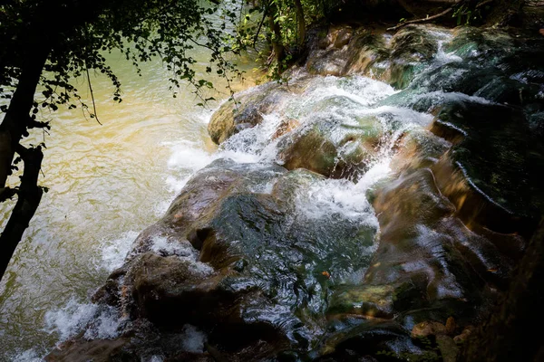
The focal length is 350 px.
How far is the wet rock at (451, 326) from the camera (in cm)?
271.5
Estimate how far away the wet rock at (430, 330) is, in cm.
269.5
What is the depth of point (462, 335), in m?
2.520
